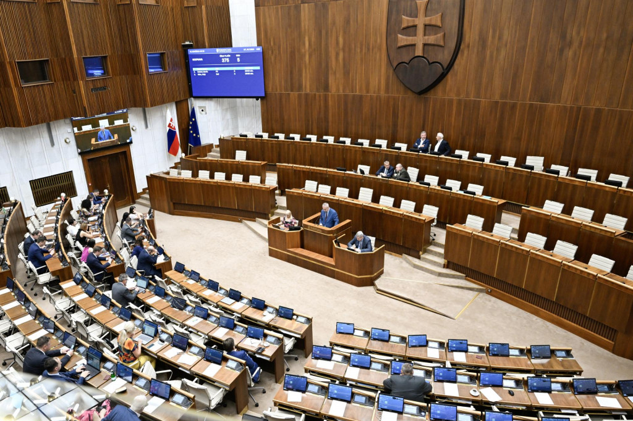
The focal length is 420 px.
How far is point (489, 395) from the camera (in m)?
4.867
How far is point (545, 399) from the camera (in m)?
4.809
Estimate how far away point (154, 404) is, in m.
4.594
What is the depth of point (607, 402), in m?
4.656
